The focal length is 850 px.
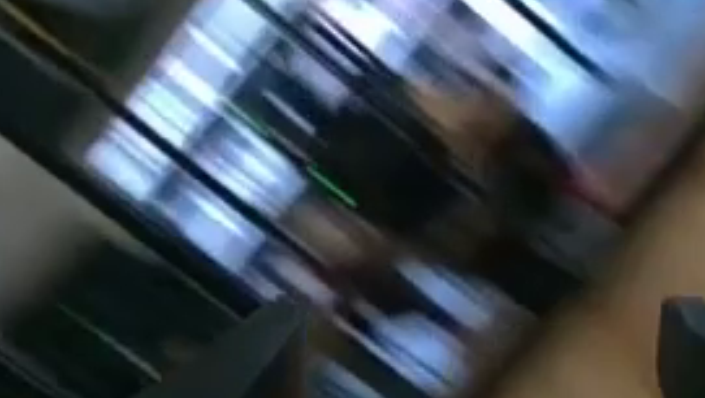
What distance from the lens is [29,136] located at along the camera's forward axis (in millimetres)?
2870

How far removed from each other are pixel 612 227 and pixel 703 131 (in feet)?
0.409

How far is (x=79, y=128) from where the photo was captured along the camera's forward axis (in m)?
2.923

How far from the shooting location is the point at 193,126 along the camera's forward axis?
2927 mm

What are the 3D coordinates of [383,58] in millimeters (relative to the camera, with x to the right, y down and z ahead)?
(114, -485, 2942)

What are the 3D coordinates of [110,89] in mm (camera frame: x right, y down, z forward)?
(-810, -371, 2956)

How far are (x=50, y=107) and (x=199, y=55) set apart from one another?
20.25 inches

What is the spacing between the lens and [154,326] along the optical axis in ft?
9.326

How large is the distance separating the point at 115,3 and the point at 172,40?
0.229 meters

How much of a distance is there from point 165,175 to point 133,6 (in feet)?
1.952

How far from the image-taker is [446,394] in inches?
32.05

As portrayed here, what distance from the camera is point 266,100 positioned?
294.6cm

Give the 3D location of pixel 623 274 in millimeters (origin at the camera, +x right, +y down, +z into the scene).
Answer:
(239, 66, 732)

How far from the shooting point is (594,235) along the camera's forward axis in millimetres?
768

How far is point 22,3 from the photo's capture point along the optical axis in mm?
2946

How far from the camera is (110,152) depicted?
9.602ft

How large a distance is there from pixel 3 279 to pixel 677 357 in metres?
3.006
